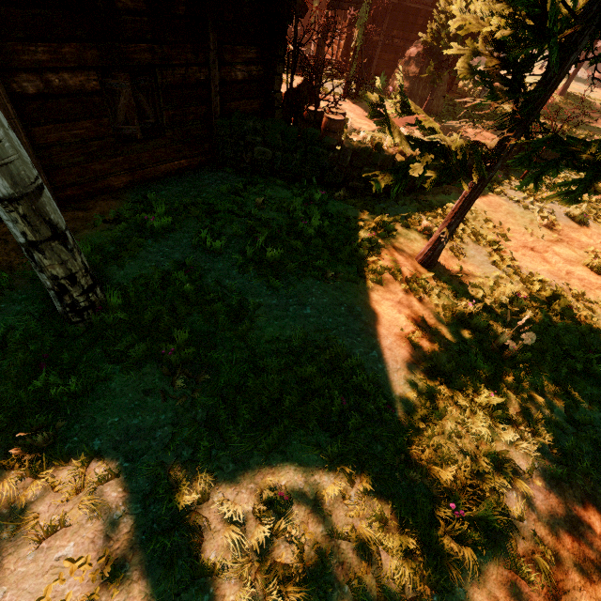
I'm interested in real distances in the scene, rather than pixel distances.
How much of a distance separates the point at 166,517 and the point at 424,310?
194 inches

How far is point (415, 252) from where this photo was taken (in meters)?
6.82

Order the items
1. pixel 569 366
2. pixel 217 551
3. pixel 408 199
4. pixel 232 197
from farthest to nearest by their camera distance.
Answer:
1. pixel 408 199
2. pixel 232 197
3. pixel 569 366
4. pixel 217 551

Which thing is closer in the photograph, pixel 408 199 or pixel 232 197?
pixel 232 197

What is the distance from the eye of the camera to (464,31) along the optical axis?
495cm

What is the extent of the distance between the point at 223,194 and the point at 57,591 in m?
6.80

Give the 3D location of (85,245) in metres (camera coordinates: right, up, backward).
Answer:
(-3.49, 0.89, -4.89)

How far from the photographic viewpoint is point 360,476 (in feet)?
11.5

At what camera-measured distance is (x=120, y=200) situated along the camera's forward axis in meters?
6.38

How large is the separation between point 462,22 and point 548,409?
6420 millimetres

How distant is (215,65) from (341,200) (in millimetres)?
4087

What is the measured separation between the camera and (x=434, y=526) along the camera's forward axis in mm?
3318

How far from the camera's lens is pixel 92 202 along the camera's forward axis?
6191 millimetres

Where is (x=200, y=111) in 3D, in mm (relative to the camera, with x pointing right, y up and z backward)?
(-2348, 4442, -7055)

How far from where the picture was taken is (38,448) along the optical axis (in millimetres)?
3141

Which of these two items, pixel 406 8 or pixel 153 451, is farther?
pixel 406 8

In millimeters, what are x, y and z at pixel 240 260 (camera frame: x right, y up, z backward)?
(-1117, 748, -5629)

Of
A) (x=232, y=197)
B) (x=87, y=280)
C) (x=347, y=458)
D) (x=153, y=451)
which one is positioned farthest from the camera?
(x=232, y=197)

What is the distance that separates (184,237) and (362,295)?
11.8 feet

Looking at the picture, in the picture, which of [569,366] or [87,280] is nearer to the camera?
[87,280]

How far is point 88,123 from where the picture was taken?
5551mm

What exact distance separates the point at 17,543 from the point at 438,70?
70.2 feet

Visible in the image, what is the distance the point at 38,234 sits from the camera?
320cm
